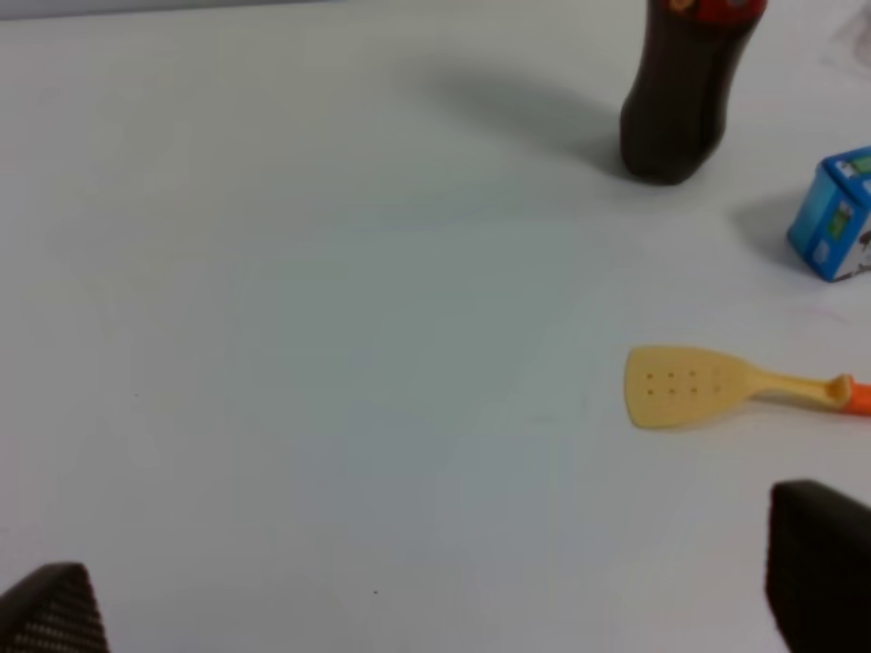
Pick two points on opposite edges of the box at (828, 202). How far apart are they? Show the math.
Real size ~ 7.1 cm
Opposite edges: (828, 157), (828, 280)
Apparent size = 280 - 157 = 123 px
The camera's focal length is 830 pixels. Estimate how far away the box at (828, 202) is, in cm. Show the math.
Distance from the camera = focal length * real size / apparent size = 830 * 7.1 / 123 = 47.9 cm
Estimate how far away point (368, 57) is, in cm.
62.4
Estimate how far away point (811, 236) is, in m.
0.483
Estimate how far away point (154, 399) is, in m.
0.437
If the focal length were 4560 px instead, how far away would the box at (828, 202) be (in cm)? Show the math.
Distance from the camera = focal length * real size / apparent size = 4560 * 7.1 / 123 = 263.2 cm
